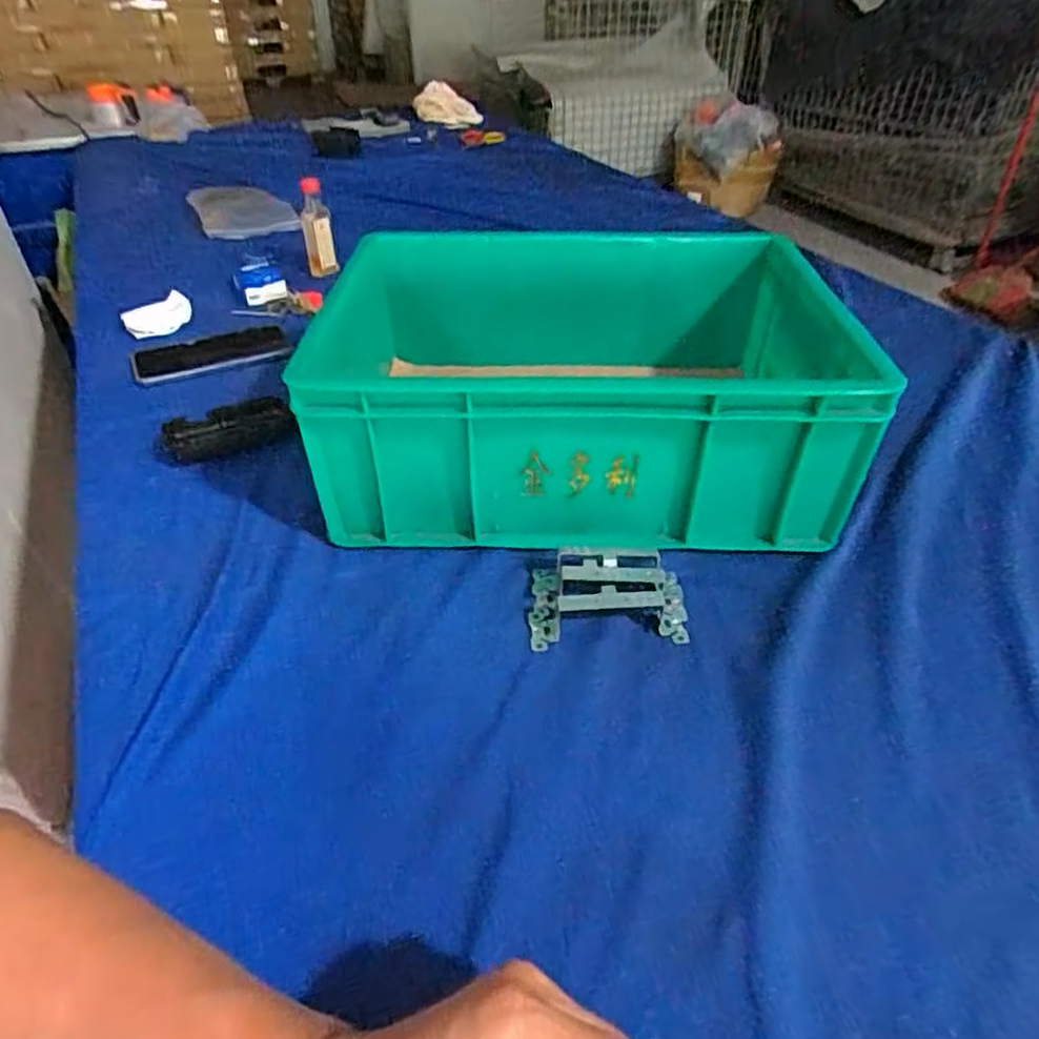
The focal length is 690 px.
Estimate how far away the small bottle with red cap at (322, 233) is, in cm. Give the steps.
Opposite edges: (308, 176), (325, 277)
True size ≈ 14.1 cm
Apparent size = √((325 - 308)² + (277 - 176)²) = 102 px
Distance from the camera = focal length × true size / apparent size = 690 × 14.1 / 102 = 95.4 cm
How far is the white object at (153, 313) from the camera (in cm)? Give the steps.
Opposite edges: (126, 332), (191, 302)
True size ≈ 8.5 cm
Apparent size = √((191 - 126)² + (332 - 302)²) = 72 px
Distance from the camera = focal length × true size / apparent size = 690 × 8.5 / 72 = 81.5 cm
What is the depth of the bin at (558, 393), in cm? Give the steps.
Opposite edges: (284, 382), (906, 382)
True size ≈ 53.6 cm
Apparent size = 906 - 284 = 622 px
Distance from the camera = focal length × true size / apparent size = 690 × 53.6 / 622 = 59.5 cm
